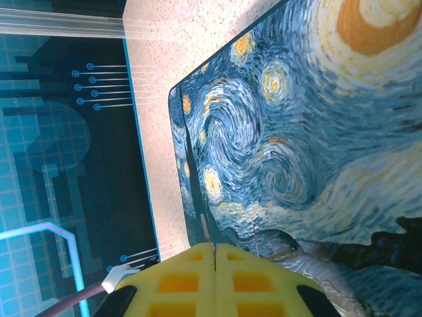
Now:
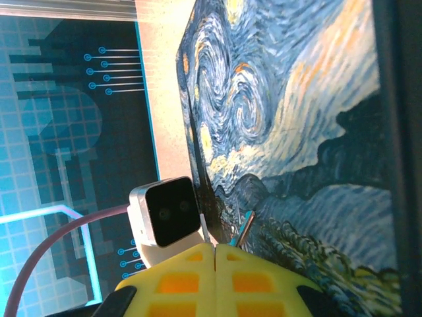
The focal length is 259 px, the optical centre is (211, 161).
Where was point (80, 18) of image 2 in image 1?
[68, 35]
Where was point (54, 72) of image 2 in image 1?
[41, 89]
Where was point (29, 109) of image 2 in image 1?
[15, 126]
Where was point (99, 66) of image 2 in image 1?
[87, 82]
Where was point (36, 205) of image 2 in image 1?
[21, 223]
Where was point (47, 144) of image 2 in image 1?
[34, 160]
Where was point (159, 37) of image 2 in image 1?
[147, 54]
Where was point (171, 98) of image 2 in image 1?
[159, 113]
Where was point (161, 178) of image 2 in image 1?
[151, 192]
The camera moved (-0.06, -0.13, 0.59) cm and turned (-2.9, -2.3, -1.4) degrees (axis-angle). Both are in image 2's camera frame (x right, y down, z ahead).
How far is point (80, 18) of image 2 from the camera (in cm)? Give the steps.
Same point in image 1: (68, 35)
Lens distortion: small
Without the rotation = (68, 35) rotated by (2.9, 2.3, 1.4) degrees = (81, 18)
Parallax in x = 81 - 80 = 1 px, too small to triangulate
Depth by eye ≈ 65.5 cm
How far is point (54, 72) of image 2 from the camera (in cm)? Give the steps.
Same point in image 1: (41, 89)
Lens distortion: small
Without the rotation = (41, 89) rotated by (2.9, 2.3, 1.4) degrees = (55, 73)
Parallax in x = 55 - 54 = 1 px, too small to triangulate
Depth by eye ≈ 64.7 cm
